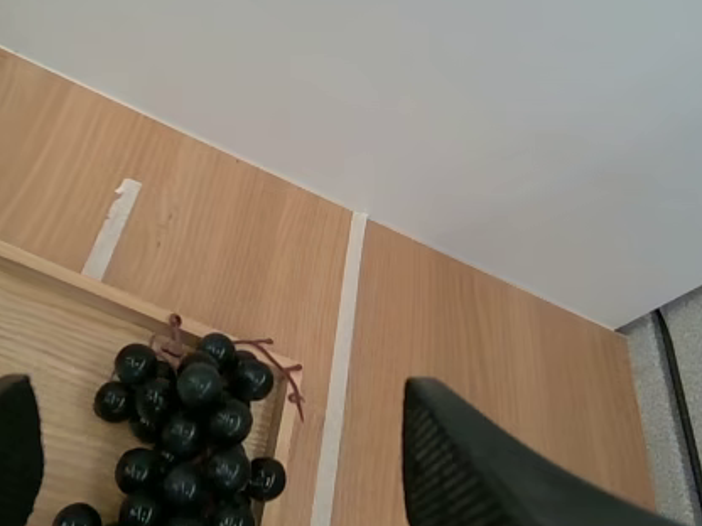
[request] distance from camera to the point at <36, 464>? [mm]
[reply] about 113 mm
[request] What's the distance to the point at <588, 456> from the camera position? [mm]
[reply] about 498 mm
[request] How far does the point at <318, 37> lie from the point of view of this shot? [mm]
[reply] about 383 mm
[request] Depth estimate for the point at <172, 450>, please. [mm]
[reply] about 298 mm
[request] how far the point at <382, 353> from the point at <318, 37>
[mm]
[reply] about 209 mm
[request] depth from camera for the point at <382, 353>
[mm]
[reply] about 447 mm
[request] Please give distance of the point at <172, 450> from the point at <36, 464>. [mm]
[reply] about 193 mm
